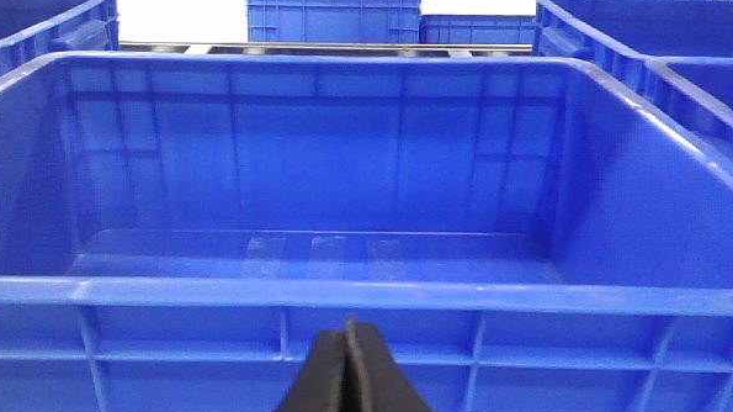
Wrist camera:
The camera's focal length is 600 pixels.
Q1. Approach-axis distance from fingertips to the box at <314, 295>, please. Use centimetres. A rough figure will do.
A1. 8

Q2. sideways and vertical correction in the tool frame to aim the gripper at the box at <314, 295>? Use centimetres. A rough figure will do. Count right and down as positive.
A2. -1, 3

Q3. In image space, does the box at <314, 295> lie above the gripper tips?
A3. Yep.

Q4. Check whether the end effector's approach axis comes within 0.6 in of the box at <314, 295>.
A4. Nope.

